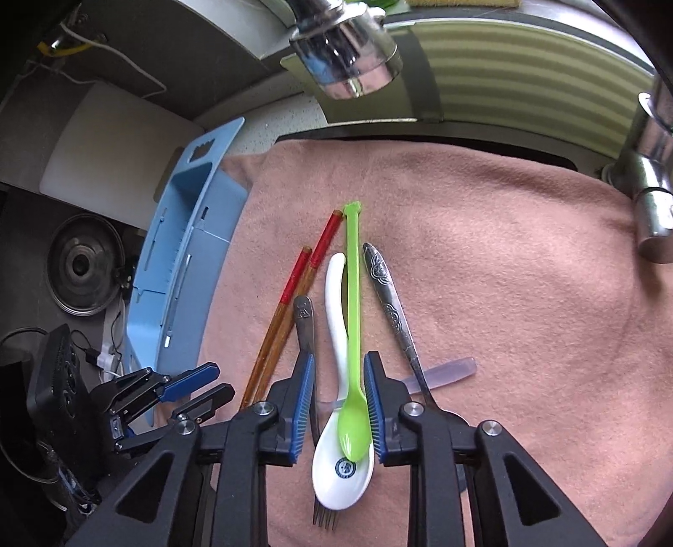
**Tell me which of the spot at pixel (x=263, y=377) and the spot at pixel (x=520, y=213) is more distant from the lens.**
The spot at pixel (x=263, y=377), by depth.

**By how much does the camera's distance to the spot at pixel (x=496, y=115) exceed its distance to the spot at pixel (x=269, y=447)? Give it in cm.**
by 9.1 cm

**I'd like the distance from the camera to the spot at pixel (x=496, y=344). Give it in cm.**
Close to 12.2 cm.

**Can you tell me whether the spot at pixel (x=231, y=229) or the spot at pixel (x=546, y=363) is closer to the camera?**
the spot at pixel (x=546, y=363)

